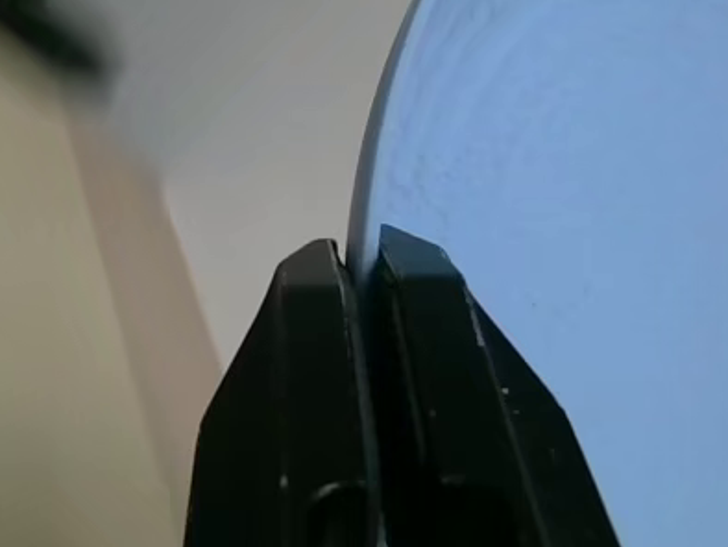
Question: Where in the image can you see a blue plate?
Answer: (640, 231)

